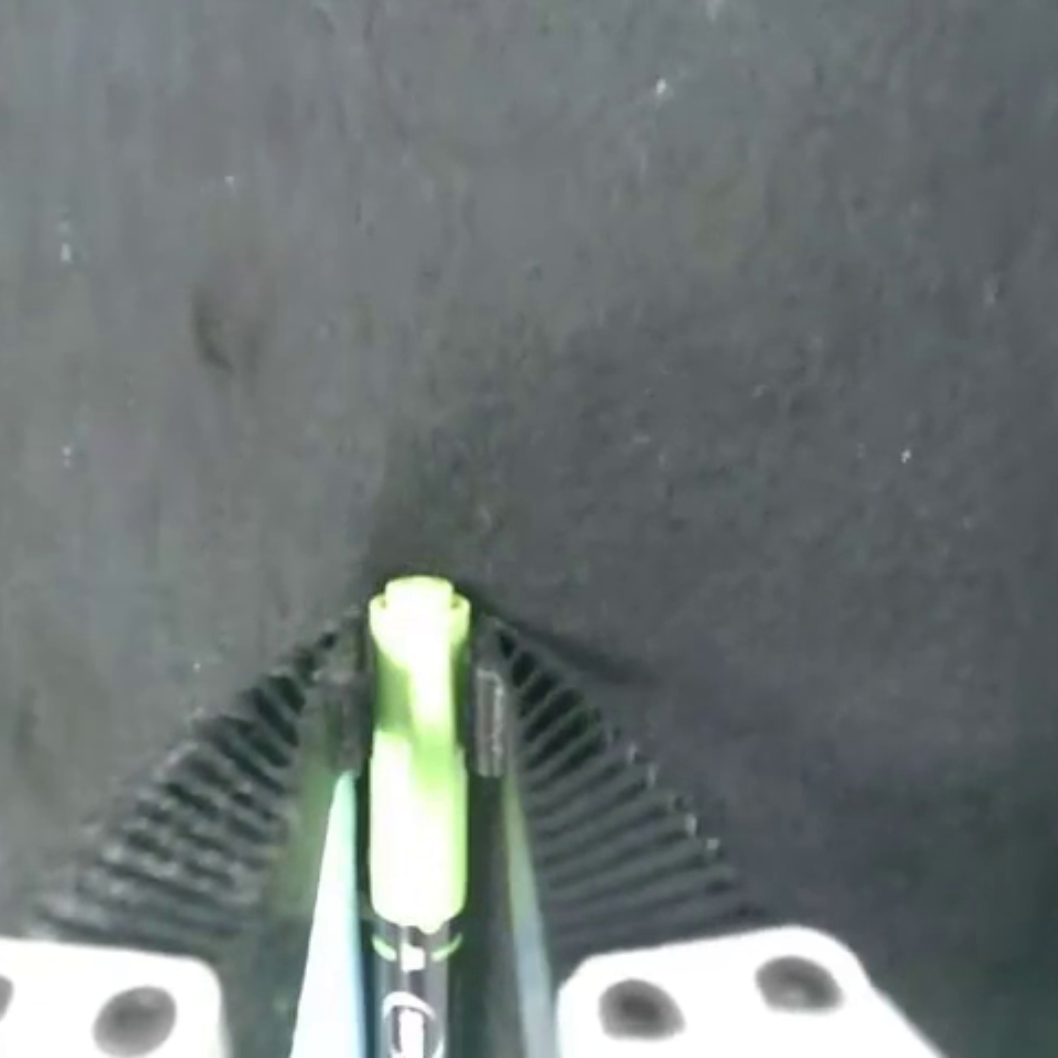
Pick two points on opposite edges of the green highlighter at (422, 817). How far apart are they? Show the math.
Actual size ~ 1.2 cm
Edge pixels: (369, 817), (466, 817)
Size in the image = 466 - 369 = 97 px
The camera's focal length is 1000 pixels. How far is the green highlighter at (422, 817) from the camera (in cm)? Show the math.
Depth = focal length * actual size / size in the image = 1000 * 1.2 / 97 = 12.4 cm
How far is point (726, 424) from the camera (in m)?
0.111
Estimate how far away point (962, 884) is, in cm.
12.6
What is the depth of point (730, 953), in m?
0.077
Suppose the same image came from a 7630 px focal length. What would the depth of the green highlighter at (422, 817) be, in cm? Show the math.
Depth = focal length * actual size / size in the image = 7630 * 1.2 / 97 = 94.4 cm
